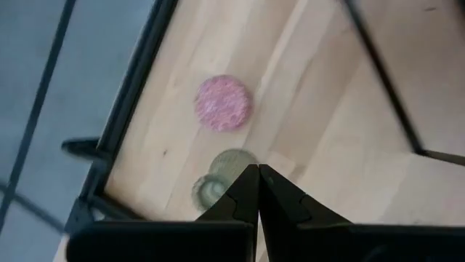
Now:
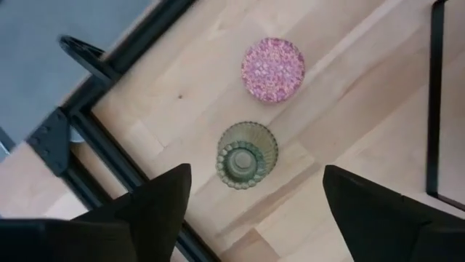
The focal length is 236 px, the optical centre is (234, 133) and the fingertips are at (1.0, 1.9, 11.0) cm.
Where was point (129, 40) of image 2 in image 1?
[109, 124]
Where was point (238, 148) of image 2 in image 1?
[206, 182]
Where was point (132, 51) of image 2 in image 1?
[116, 131]
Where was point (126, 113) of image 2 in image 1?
[130, 183]
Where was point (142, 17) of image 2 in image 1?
[114, 102]
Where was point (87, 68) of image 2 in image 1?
[87, 159]
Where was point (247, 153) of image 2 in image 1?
[216, 183]
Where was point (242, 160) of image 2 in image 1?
[213, 190]
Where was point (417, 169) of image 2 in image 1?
[393, 133]
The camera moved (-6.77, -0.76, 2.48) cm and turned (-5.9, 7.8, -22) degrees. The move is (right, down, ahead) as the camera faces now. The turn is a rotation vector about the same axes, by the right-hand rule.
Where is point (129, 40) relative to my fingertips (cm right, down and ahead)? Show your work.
In image 1: (109, 124)
Lens distortion: small
Without the rotation = (109, 124) rotated by (5.9, -7.8, 22) degrees = (81, 40)
Parallax in x = 81 - 129 = -48 px
Pixels from centre = 81 - 234 = -153 px
Depth = (focal length × move right - pixels from centre × move ahead) / parallax = (236 × (-6.77) - (-153) × 2.48) / (-48) = (-1597.72 - (-379.44)) / (-48) = -1218.28 / (-48) = 25.4 cm
Right of the camera = (x - centre x) × depth / focal length = (129 - 234) × 25.4 / 236 = -11.3 cm
Down from the camera = (y - centre y) × depth / focal length = (40 - 133) × 25.4 / 236 = -10.0 cm
From the fingertips = (right, down, depth) - fingertips = (-11.3, -10.0, 25.4) - (1.0, 1.9, 11.0) = (-12.3, -11.9, 14.4) cm
Between the fingers? no
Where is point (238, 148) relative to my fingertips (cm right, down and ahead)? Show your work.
In image 1: (206, 182)
Lens distortion: small
Without the rotation = (206, 182) rotated by (5.9, -7.8, 22) degrees = (162, 138)
Parallax in x = 162 - 238 = -76 px
Pixels from centre = 162 - 234 = -72 px
Depth = (focal length × move right - pixels from centre × move ahead) / parallax = (236 × (-6.77) - (-72) × 2.48) / (-76) = (-1597.72 - (-178.56)) / (-76) = -1419.16 / (-76) = 18.7 cm
Right of the camera = (x - centre x) × depth / focal length = (238 - 234) × 18.7 / 236 = 0.3 cm
Down from the camera = (y - centre y) × depth / focal length = (148 - 133) × 18.7 / 236 = 1.2 cm
From the fingertips = (right, down, depth) - fingertips = (0.3, 1.2, 18.7) - (1.0, 1.9, 11.0) = (-0.7, -0.7, 7.7) cm
Between the fingers? no
